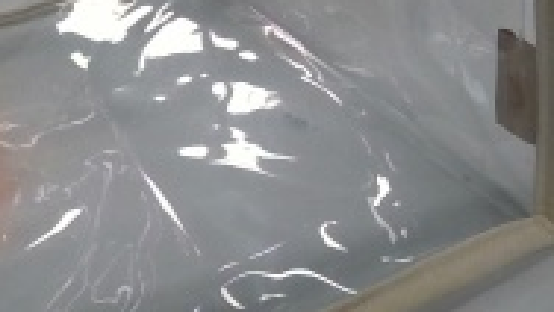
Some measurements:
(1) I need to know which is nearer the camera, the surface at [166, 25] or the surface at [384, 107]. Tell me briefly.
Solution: The surface at [384, 107], I think.
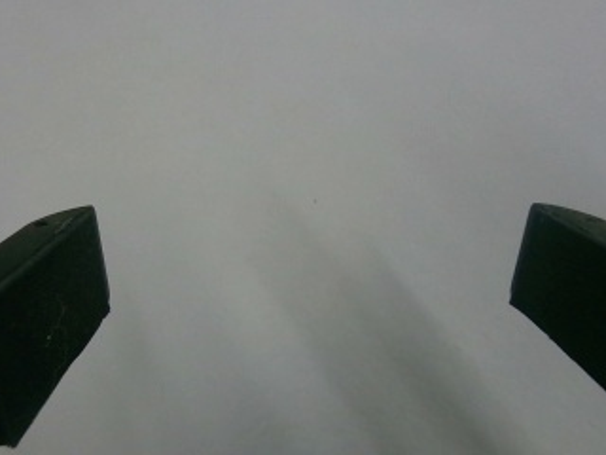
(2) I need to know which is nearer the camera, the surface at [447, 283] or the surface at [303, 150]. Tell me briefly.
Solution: The surface at [447, 283], I think.
